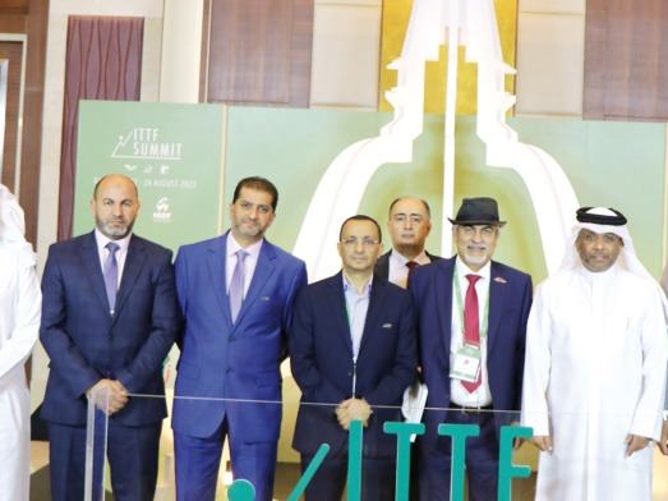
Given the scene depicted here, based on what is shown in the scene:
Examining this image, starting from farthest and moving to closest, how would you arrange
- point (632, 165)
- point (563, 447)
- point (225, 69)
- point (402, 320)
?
1. point (225, 69)
2. point (632, 165)
3. point (402, 320)
4. point (563, 447)

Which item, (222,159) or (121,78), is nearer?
(222,159)

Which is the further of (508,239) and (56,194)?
(56,194)

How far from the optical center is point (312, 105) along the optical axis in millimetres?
7783

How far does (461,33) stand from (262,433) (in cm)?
318

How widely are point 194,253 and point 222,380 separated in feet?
1.47

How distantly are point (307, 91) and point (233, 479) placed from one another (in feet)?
16.3

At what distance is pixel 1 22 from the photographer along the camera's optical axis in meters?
8.45

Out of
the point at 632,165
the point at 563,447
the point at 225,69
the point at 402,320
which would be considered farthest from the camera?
the point at 225,69

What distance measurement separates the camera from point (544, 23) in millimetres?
7699

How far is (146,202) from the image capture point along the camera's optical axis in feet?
22.5

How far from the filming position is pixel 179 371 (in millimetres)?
4270

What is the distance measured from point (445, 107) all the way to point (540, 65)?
72.0 inches

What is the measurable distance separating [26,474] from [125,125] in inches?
119

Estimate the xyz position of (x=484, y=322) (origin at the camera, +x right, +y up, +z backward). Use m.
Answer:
(0.50, -0.24, -3.98)

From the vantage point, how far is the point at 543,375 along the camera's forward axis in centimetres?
379

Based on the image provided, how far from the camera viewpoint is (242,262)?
13.8ft

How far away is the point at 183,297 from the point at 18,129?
189 inches

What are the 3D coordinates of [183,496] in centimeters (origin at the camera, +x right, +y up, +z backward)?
(-37, -62, -315)

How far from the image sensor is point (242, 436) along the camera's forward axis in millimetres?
3115

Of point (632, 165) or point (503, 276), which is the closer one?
point (503, 276)

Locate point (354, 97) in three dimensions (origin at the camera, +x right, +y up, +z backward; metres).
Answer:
(0.13, 0.99, -7.80)

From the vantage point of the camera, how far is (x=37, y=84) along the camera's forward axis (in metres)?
8.33
